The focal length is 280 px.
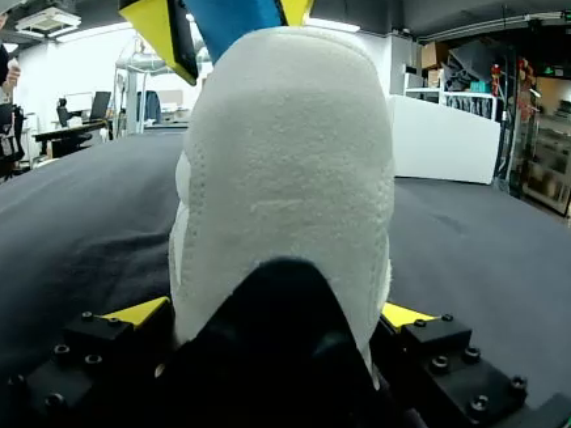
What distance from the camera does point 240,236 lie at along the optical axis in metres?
0.066

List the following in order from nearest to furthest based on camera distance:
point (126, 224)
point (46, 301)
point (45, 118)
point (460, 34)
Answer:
point (46, 301), point (126, 224), point (460, 34), point (45, 118)

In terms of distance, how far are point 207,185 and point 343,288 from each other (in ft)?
0.145

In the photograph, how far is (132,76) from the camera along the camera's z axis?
165.4 cm

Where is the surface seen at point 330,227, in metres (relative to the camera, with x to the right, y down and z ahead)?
(0.011, 0.003, 0.066)

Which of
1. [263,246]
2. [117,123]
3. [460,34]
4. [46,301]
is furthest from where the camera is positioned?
[460,34]

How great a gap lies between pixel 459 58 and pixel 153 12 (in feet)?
12.631

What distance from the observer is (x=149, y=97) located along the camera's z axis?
3033 mm

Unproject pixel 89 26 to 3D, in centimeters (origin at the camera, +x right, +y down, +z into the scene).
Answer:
(-351.8, -341.0, 316.0)

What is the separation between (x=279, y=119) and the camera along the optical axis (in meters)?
0.064

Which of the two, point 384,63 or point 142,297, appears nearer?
point 142,297

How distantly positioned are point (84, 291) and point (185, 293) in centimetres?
10.6

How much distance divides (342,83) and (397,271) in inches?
5.98

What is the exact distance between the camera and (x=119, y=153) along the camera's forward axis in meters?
0.501

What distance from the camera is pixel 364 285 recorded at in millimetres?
72

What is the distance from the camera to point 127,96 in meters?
1.739

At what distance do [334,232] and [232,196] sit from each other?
0.026 m

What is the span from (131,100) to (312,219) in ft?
7.493

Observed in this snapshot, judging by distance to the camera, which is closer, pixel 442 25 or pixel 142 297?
pixel 142 297

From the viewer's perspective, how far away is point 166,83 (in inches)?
157.20

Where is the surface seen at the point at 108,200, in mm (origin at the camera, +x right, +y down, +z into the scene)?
(-194, -13, 257)

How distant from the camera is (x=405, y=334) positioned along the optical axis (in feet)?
0.249
